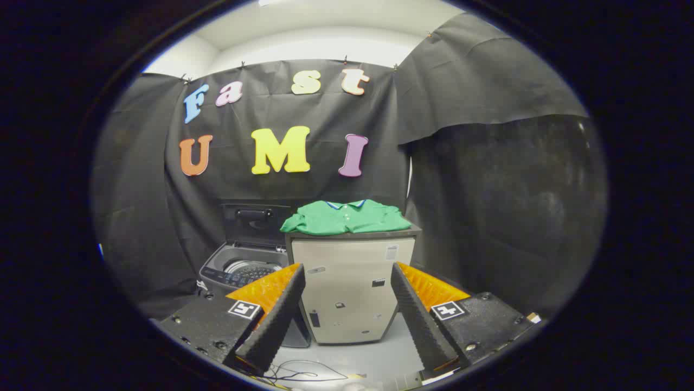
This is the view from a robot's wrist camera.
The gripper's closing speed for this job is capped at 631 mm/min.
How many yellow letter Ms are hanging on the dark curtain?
There is one yellow letter M.
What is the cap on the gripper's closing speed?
631 mm/min
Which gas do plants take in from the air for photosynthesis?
Carbon dioxide
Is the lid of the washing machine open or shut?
Open
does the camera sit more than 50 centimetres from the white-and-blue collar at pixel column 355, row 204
yes
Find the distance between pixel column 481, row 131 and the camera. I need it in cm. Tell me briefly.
The depth at pixel column 481, row 131 is 46.4 centimetres.
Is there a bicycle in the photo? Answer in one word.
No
